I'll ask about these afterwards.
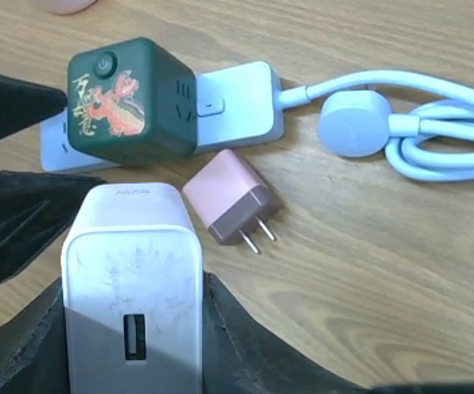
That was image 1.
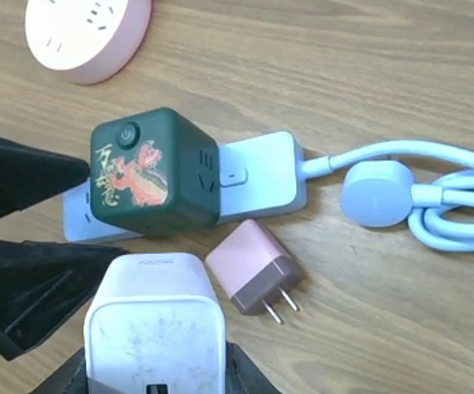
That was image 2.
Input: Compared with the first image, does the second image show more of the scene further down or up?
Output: up
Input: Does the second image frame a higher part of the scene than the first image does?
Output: yes
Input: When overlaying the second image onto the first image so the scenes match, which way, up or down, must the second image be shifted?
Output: up
